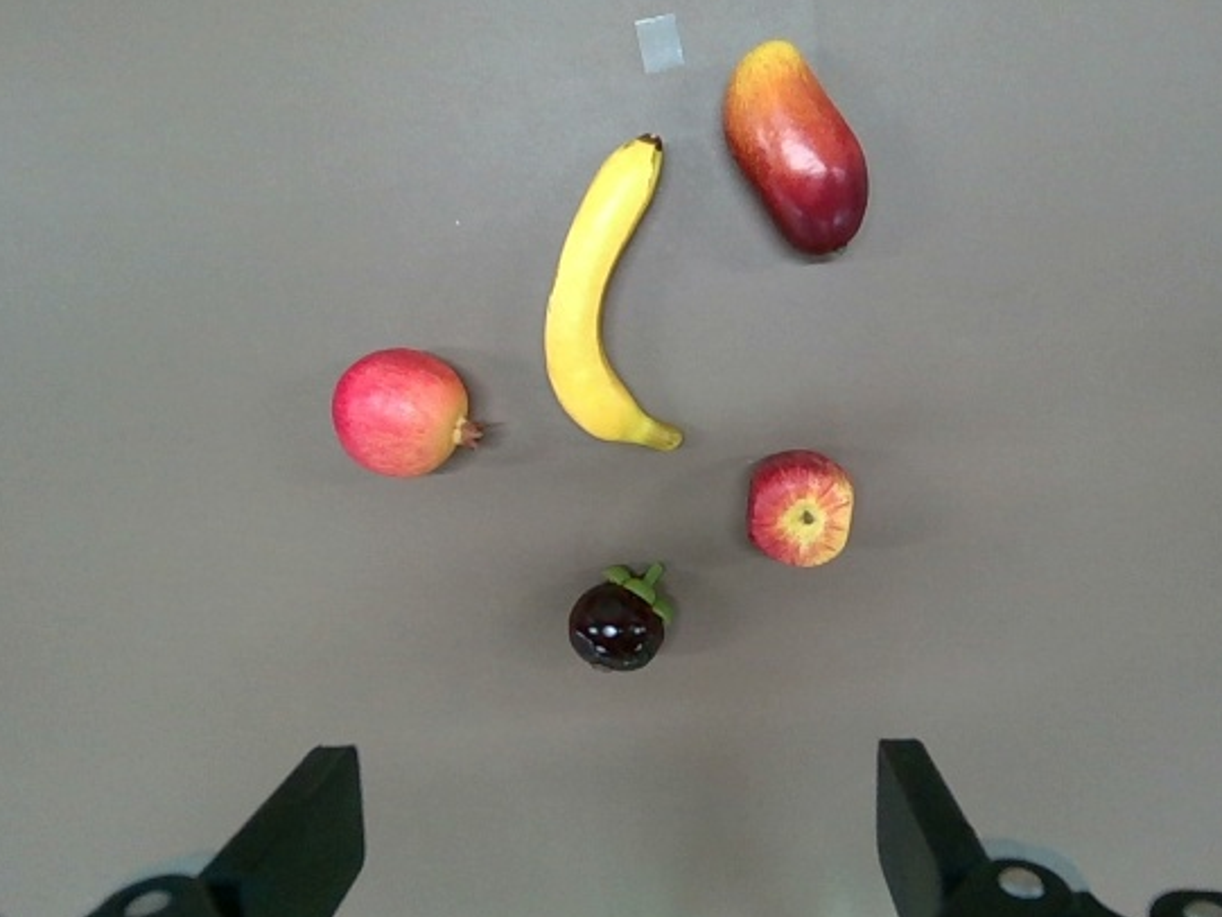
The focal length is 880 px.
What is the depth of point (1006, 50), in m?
0.515
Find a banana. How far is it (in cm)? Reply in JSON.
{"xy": [590, 389], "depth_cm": 52.8}
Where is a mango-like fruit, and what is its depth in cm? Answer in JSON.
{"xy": [791, 141], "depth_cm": 47.8}
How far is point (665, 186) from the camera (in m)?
0.534
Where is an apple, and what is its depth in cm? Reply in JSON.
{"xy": [800, 491], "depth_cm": 51.6}
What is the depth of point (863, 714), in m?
0.614
